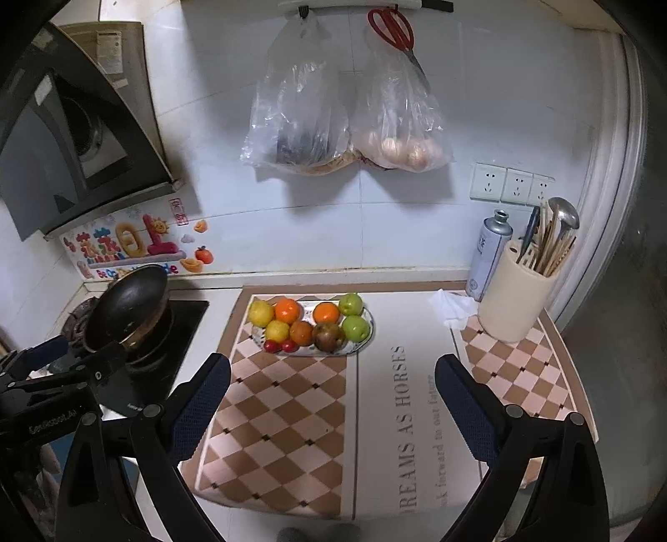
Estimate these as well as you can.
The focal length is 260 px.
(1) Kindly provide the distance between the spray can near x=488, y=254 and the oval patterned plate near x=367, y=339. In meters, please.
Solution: approx. 0.350 meters
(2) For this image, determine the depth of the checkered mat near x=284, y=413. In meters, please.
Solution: approx. 0.444 meters
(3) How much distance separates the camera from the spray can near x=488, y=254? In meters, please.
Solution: approx. 0.530 meters
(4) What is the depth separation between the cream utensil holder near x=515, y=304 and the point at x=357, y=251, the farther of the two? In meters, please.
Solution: approx. 0.206 meters
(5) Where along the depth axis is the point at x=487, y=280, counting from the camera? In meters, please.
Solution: approx. 0.565 meters
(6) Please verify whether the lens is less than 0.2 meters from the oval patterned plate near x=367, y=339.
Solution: no
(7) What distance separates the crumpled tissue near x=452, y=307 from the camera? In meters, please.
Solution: approx. 0.597 meters
